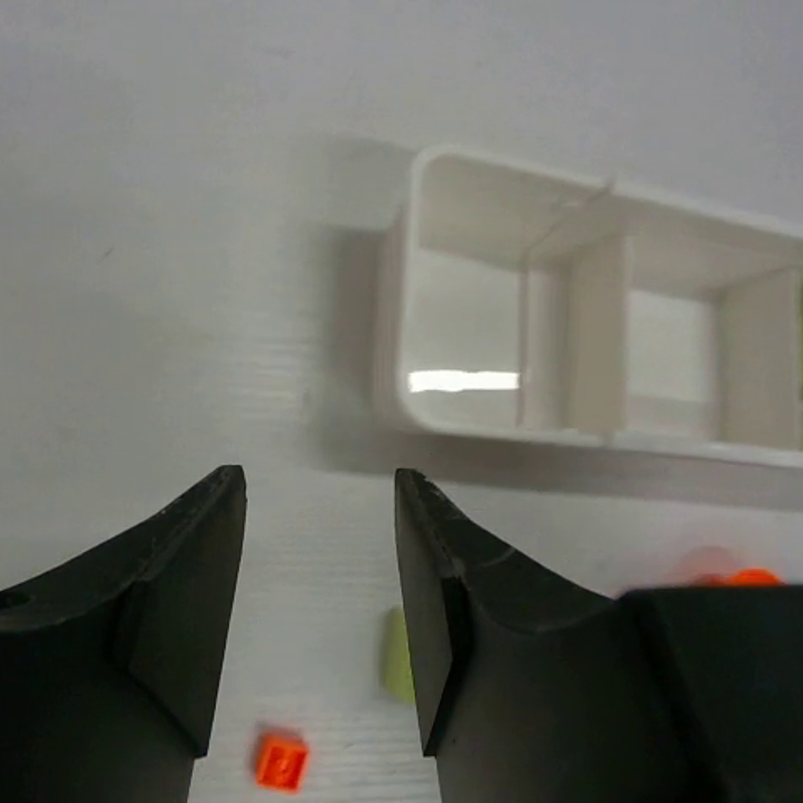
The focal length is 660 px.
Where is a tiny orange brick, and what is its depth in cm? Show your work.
Position in the image: (285, 756)
Opposite edges: (259, 758), (302, 769)
Apparent size = sqrt((302 - 259)**2 + (769 - 758)**2) = 44 px
True size ~ 1.6 cm
Depth = focal length * true size / apparent size = 660 * 1.6 / 44 = 24.0 cm
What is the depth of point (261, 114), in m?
0.267
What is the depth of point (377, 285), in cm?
27.1
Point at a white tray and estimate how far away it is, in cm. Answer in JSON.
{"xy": [577, 310], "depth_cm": 28.4}
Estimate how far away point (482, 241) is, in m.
0.276
